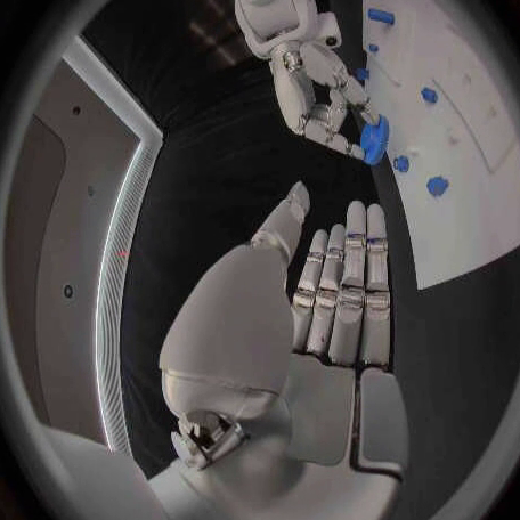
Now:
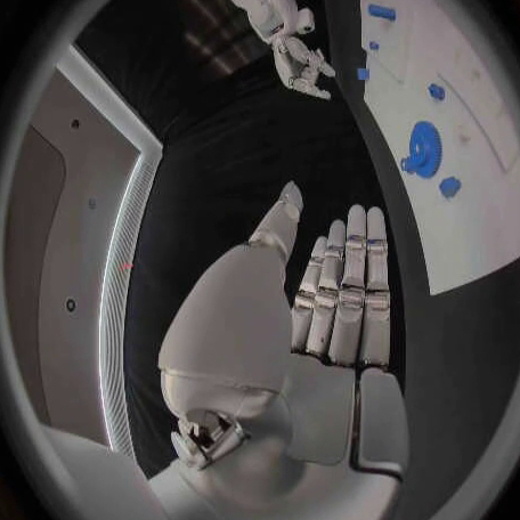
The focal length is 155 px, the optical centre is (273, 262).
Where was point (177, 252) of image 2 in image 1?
[175, 241]
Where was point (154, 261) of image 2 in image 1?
[152, 249]
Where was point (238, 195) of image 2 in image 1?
[237, 186]
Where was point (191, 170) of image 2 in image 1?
[190, 160]
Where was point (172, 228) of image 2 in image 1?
[171, 217]
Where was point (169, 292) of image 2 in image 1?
[166, 280]
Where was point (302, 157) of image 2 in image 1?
[301, 152]
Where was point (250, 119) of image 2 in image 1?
[251, 111]
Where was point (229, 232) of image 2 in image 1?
[227, 222]
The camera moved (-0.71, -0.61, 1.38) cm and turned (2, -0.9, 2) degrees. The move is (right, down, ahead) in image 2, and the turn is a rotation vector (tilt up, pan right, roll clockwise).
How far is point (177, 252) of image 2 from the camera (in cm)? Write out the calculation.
In image 1: (175, 241)
Lens distortion: too large to triangulate
Estimated depth ≈ 84.6 cm
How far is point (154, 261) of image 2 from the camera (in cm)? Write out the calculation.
In image 1: (152, 249)
Lens distortion: too large to triangulate
Estimated depth ≈ 91.2 cm
